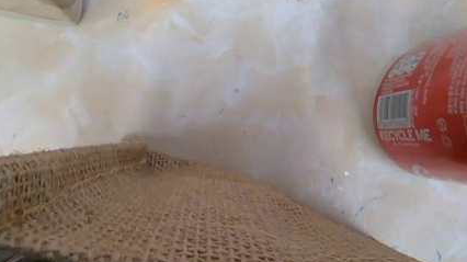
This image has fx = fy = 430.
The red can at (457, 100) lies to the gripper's right.
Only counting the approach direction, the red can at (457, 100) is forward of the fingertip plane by 33 millimetres.
